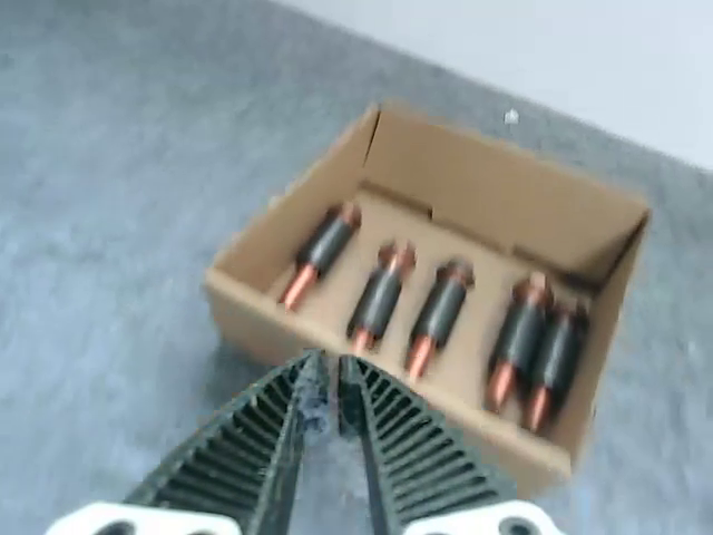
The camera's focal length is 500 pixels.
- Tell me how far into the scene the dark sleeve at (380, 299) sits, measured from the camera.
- It's roughly 23.8 cm from the lens.
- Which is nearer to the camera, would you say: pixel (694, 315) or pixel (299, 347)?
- Pixel (299, 347) is closer.
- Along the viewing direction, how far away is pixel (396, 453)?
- 9.0 cm or so.
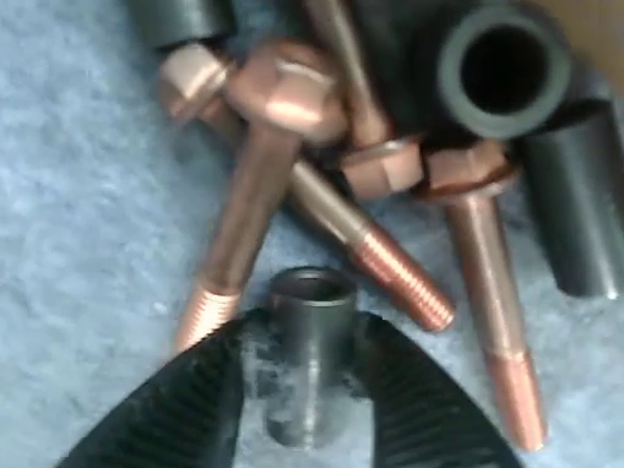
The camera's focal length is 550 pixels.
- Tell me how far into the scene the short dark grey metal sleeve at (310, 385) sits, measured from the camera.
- It's roughly 10.5 cm from the lens.
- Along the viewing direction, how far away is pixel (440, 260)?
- 11.7 cm or so.
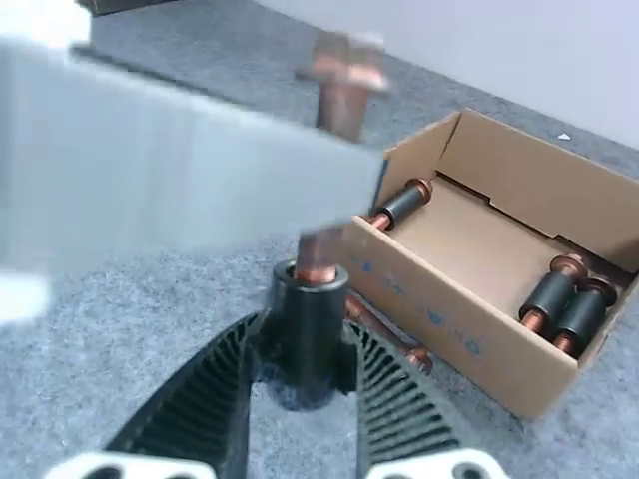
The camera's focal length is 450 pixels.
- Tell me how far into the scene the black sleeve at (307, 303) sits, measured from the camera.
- It's roughly 10.1 cm from the lens.
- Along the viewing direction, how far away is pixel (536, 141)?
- 28.9 cm or so.
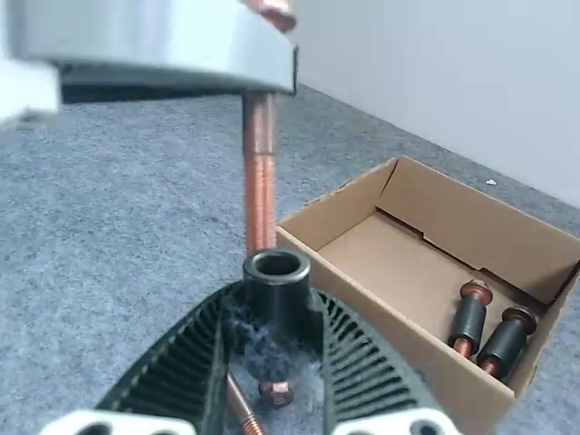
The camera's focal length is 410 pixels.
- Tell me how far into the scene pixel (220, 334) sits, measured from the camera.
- It's roughly 10.1 cm from the lens.
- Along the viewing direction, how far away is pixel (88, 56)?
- 6.0 cm or so.
